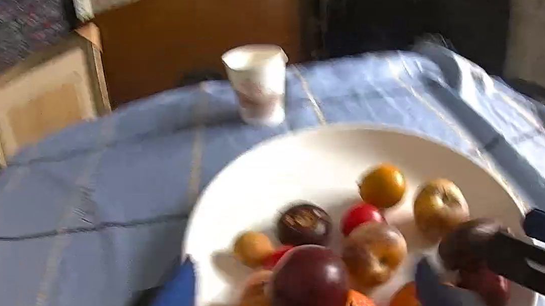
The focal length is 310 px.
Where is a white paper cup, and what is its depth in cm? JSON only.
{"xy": [256, 82], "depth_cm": 34.3}
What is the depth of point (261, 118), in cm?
37.9
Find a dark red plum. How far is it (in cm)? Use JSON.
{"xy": [309, 284], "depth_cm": 13.6}
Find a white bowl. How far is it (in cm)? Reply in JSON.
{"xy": [258, 168], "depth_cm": 26.8}
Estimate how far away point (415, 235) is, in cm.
23.4
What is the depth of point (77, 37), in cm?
84.0
